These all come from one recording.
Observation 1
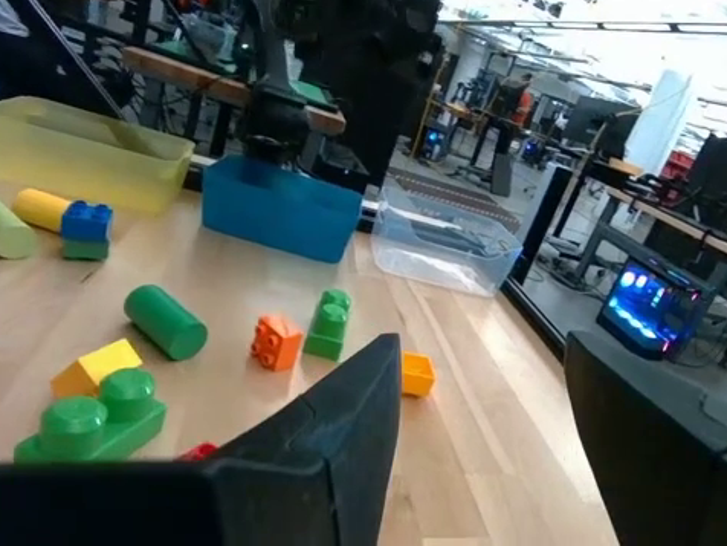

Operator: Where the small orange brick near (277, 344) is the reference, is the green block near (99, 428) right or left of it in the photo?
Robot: Left
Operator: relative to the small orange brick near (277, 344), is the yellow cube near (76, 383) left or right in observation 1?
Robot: Left
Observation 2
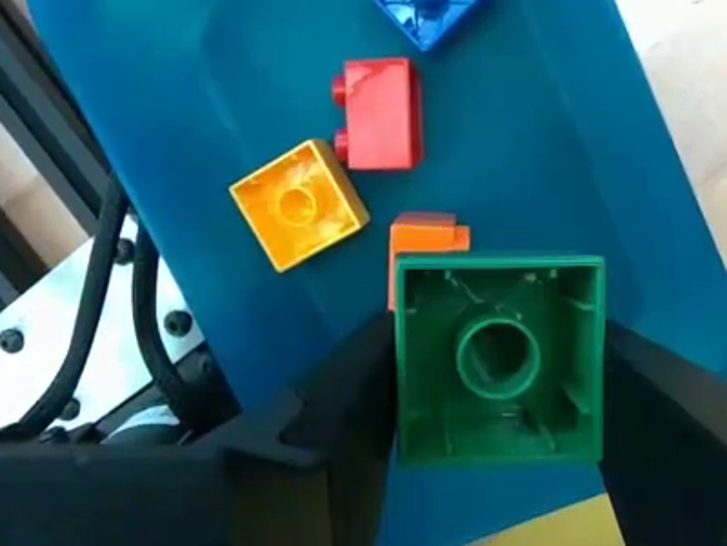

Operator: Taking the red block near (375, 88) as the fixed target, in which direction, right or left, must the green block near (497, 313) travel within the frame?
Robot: Left
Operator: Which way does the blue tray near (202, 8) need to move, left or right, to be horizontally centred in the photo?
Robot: Right
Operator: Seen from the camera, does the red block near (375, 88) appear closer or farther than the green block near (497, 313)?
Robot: Farther
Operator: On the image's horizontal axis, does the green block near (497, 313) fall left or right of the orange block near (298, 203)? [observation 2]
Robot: Right
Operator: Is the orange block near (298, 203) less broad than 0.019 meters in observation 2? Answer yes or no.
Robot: No
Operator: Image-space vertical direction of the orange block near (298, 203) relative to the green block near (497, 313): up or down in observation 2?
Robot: Up
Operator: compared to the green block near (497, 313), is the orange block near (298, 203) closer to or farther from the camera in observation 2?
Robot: Farther
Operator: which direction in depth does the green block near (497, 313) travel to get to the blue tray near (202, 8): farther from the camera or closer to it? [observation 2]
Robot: Farther
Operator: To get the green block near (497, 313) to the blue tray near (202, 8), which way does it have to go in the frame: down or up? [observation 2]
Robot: Up
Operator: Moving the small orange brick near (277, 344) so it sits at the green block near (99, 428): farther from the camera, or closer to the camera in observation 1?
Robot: Closer
